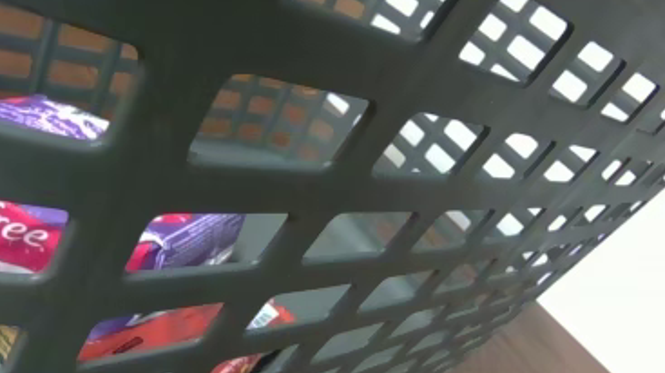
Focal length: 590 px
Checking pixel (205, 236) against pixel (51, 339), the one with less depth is pixel (51, 339).
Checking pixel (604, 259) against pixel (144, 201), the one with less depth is pixel (144, 201).
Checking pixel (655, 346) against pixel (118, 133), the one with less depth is pixel (118, 133).
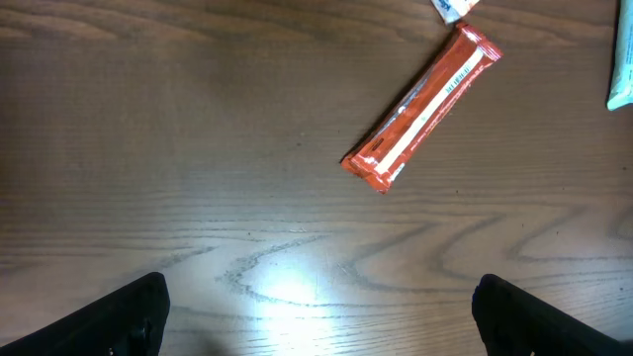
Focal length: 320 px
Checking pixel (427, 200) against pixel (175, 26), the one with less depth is pixel (175, 26).
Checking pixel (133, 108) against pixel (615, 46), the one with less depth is pixel (133, 108).
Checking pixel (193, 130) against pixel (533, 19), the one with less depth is pixel (193, 130).
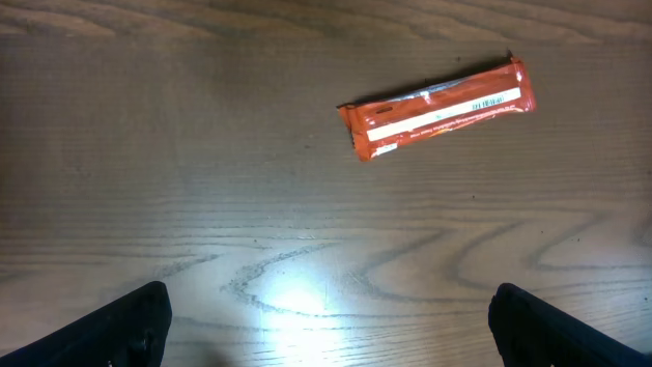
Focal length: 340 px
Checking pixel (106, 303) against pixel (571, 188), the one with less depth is pixel (106, 303).
